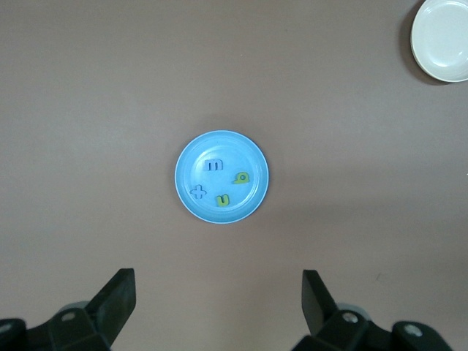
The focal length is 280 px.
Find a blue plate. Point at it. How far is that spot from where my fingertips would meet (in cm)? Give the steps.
Where the fingertips would meet: at (218, 285), depth ≈ 16.4 cm
Blue plate: at (221, 168), depth ≈ 62.1 cm
Ahead = object depth - fingertip depth = 62.1 - 16.4 = 45.7 cm
Right of the fingertips ≈ -2.1 cm
Down from the fingertips ≈ -8.4 cm
Distance = sqrt(ahead^2 + right^2 + down^2) = sqrt(45.7^2 + (-2.1)^2 + (-8.4)^2) = 46.5 cm
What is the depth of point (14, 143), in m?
0.59
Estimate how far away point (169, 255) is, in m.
0.64
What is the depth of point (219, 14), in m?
0.60
